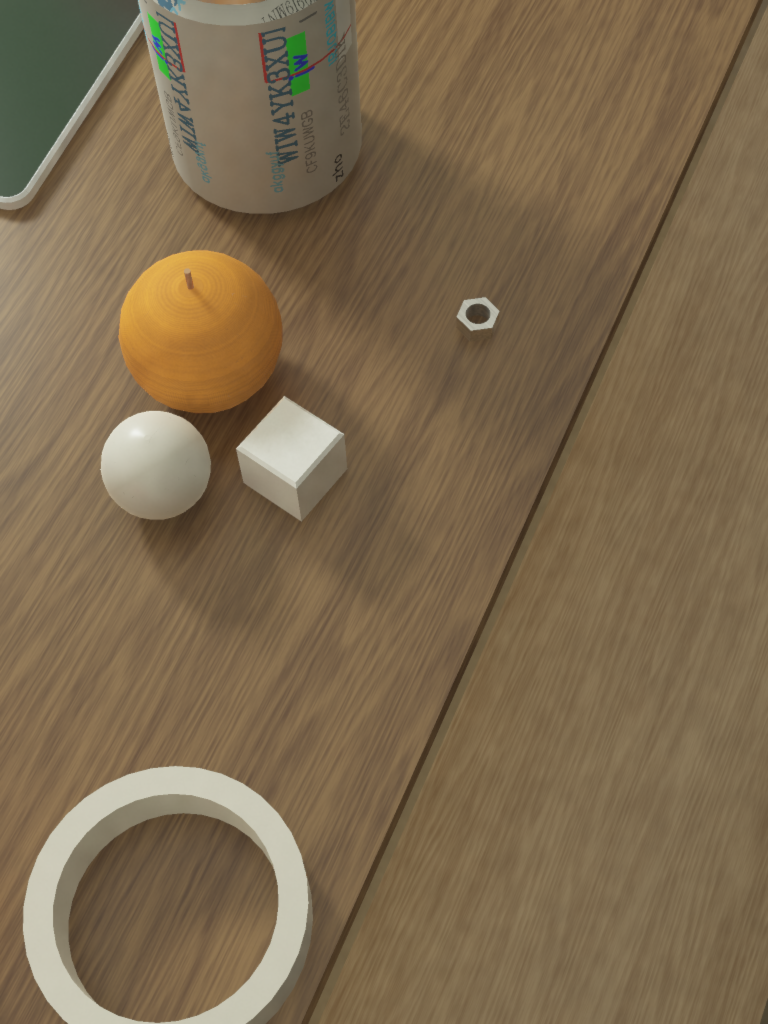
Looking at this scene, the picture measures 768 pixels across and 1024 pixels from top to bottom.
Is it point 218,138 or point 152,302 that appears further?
point 218,138

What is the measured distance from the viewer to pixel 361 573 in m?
0.563

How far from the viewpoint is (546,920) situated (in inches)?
44.51

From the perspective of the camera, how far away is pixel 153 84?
0.687 metres

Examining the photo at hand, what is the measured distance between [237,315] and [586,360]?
15.3 cm

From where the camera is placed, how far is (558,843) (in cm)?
115.9

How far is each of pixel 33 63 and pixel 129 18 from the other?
0.172 feet

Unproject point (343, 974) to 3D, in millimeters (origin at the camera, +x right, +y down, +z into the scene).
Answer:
(-32, 361, 1114)

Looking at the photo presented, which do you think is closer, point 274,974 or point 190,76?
point 274,974

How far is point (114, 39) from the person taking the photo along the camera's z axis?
0.690 metres

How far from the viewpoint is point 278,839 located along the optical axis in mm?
489

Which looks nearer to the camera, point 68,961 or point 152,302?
point 68,961

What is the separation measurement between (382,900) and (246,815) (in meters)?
0.680

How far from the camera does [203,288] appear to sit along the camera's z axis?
55.4 centimetres

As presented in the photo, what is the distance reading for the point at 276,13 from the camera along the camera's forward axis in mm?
544

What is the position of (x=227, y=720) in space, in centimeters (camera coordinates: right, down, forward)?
(-5.9, 7.8, 53.5)

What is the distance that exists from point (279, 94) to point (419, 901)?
742 mm
